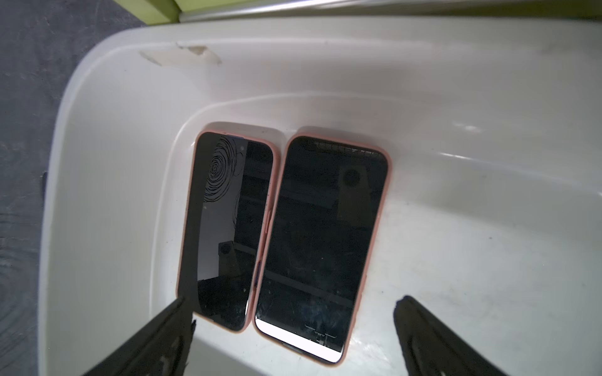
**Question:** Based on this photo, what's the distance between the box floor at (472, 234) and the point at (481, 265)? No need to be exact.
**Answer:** 2 centimeters.

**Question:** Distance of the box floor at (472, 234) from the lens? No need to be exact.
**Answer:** 13 centimeters.

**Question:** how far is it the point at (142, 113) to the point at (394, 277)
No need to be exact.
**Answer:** 21 centimeters.

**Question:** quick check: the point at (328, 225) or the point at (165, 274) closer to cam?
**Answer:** The point at (328, 225).

